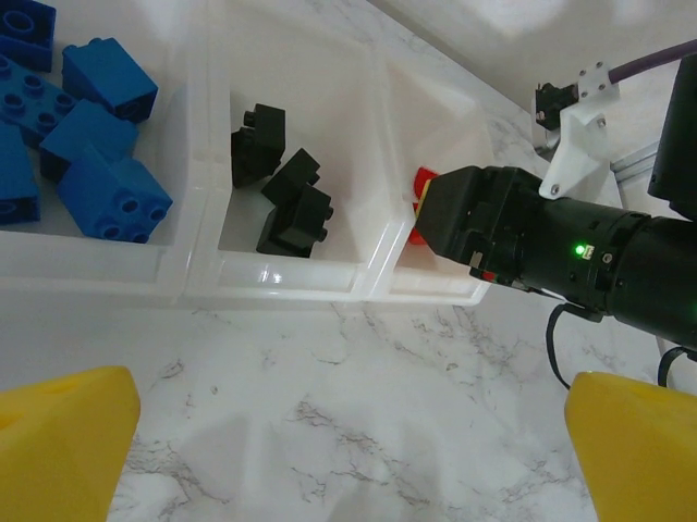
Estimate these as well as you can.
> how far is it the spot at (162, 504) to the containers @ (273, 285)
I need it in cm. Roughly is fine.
13 centimetres.
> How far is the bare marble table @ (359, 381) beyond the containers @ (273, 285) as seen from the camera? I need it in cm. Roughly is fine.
6 centimetres.
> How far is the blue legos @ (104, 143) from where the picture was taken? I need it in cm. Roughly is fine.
22 centimetres.
